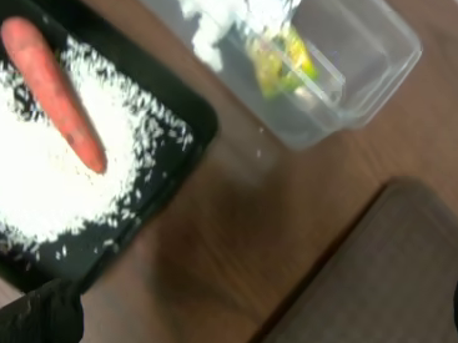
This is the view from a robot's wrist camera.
The carrot is roughly 2.5 cm across.
The camera sees the carrot at a depth of 30.0 cm.
The real-world length of the carrot comes to approximately 13.4 cm.
